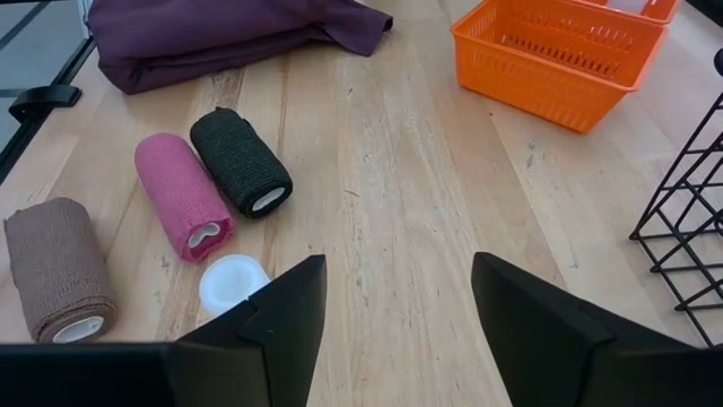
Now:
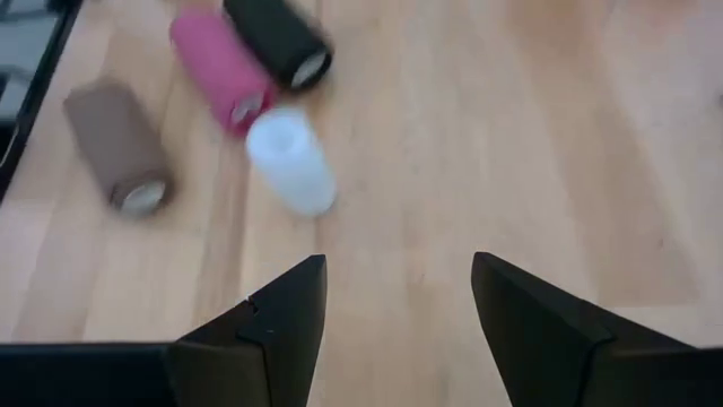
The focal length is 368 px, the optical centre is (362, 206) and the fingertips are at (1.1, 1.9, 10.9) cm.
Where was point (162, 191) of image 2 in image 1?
[99, 325]
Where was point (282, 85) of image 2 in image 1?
[241, 214]
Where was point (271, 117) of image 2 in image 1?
[228, 255]
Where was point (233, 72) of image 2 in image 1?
[193, 201]
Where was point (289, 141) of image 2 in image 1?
[244, 286]
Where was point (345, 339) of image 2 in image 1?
out of view
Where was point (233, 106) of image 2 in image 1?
[190, 233]
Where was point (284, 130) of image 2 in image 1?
[238, 275]
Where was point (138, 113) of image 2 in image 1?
[87, 237]
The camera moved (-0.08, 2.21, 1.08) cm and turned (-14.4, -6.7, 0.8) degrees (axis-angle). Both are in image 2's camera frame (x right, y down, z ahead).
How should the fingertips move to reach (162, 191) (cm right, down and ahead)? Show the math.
Same point in image 1: (99, 325)
Lens distortion: small
With the camera's turn undone = (99, 325) rotated by (14.4, 6.7, -0.8) degrees = (170, 227)
Parallax in y = 227 - 191 = 36 px
Pixels from centre = 227 - 206 = 21 px
Depth = (focal length * move down - pixels from centre * move ahead) / parallax = (368 * 2.21 - 21 * 1.08) / 36 = (813.28 - 22.68) / 36 = 790.6 / 36 = 22.0 cm
Right of the camera = (x - centre x) * depth / focal length = (162 - 362) * 22.0 / 368 = -12.0 cm
Down from the camera = (y - centre y) * depth / focal length = (191 - 206) * 22.0 / 368 = -0.9 cm
Offset = (right, down, depth) - fingertips = (-12.0, -0.9, 22.0) - (1.1, 1.9, 10.9) = (-13.1, -2.8, 11.1) cm
If I closed now, would that point be between the fingertips? no
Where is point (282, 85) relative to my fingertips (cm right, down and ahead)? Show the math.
Same point in image 1: (241, 214)
Lens distortion: small
With the camera's turn undone = (241, 214) rotated by (14.4, 6.7, -0.8) degrees = (284, 123)
Parallax in y = 123 - 85 = 38 px
Pixels from centre = 123 - 206 = -83 px
Depth = (focal length * move down - pixels from centre * move ahead) / parallax = (368 * 2.21 - (-83) * 1.08) / 38 = (813.28 - (-89.64)) / 38 = 902.92 / 38 = 23.8 cm
Right of the camera = (x - centre x) * depth / focal length = (282 - 362) * 23.8 / 368 = -5.2 cm
Down from the camera = (y - centre y) * depth / focal length = (85 - 206) * 23.8 / 368 = -7.8 cm
Offset = (right, down, depth) - fingertips = (-5.2, -7.8, 23.8) - (1.1, 1.9, 10.9) = (-6.3, -9.7, 12.9) cm
If I closed now, would that point be between the fingertips? no
